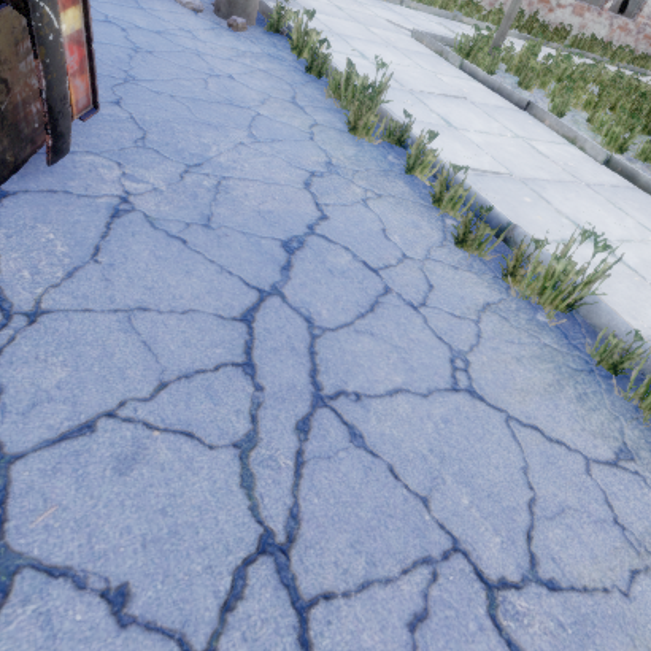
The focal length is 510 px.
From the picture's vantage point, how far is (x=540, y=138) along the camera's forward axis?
5.94 metres

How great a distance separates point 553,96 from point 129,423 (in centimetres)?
827

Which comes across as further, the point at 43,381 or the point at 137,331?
the point at 137,331

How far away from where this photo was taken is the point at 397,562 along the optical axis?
5.15ft

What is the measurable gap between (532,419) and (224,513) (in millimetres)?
1401

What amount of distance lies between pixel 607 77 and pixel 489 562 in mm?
11941

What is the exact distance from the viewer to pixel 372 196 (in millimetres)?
3429

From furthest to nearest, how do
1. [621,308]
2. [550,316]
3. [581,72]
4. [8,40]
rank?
[581,72]
[621,308]
[550,316]
[8,40]

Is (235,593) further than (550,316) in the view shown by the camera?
No

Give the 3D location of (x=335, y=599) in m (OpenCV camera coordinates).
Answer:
(0.03, 0.76, 1.44)

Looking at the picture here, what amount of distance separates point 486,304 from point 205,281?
1.54 meters

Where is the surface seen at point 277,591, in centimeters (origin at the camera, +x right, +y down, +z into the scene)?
(-13, 72, 141)

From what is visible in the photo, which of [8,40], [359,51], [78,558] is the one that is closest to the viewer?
[78,558]

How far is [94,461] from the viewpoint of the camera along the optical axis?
5.00 feet

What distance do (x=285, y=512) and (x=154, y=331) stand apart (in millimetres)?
859

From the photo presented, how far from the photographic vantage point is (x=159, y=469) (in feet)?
5.13

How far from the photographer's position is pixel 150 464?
1.57 m

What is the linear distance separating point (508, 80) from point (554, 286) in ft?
22.2

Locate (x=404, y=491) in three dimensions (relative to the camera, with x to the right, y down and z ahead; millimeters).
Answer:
(270, 568, 1765)

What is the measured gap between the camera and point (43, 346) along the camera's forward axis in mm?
1765

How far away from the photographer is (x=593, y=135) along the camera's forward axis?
6.92 m

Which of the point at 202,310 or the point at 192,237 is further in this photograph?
the point at 192,237

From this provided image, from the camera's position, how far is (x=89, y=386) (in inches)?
67.1
